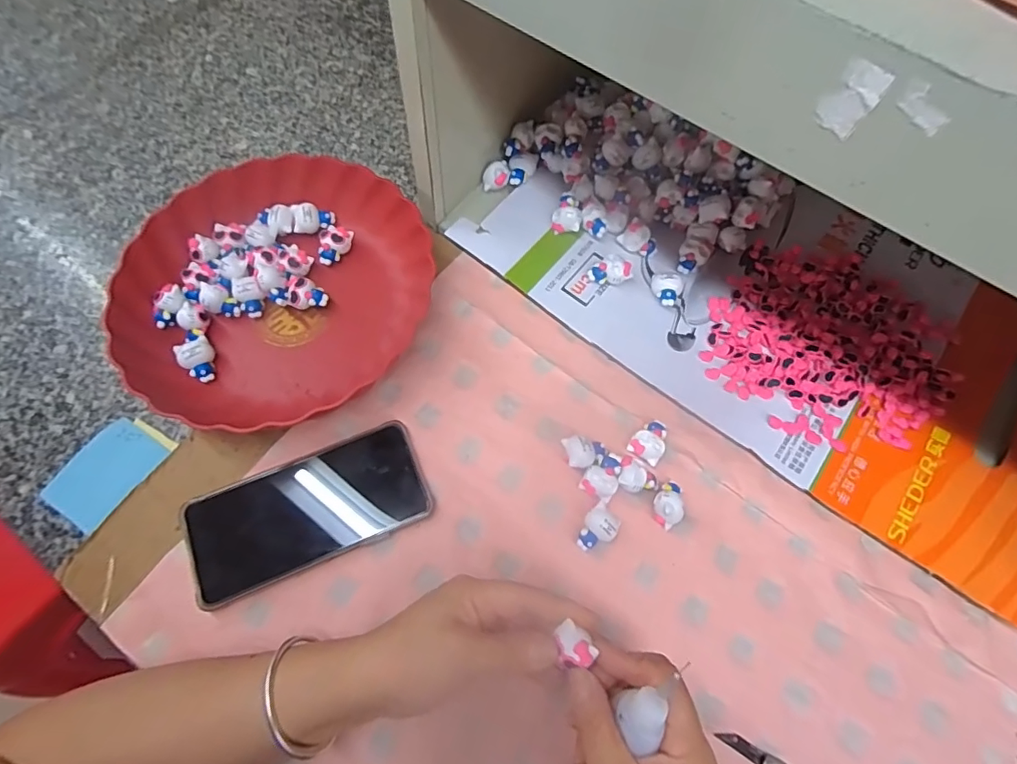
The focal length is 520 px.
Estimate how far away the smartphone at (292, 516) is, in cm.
37.5
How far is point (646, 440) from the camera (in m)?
0.397
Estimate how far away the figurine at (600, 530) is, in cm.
37.1
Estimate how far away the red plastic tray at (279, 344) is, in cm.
42.8
